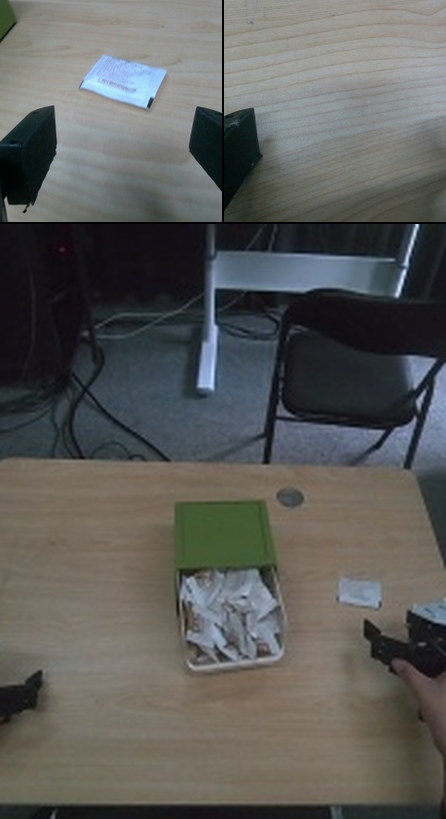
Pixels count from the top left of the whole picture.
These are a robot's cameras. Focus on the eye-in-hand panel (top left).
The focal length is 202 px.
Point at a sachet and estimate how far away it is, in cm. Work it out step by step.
Location: (123, 81)
Edges: (91, 70), (157, 89)
Apparent size = √((157 - 91)² + (89 - 70)²) = 69 px
Physical size ≈ 6.4 cm
Depth = focal length × physical size / apparent size = 202 × 6.4 / 69 = 18.7 cm
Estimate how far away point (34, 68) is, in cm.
20.5
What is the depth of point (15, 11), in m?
0.286
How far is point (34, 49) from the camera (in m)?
0.226
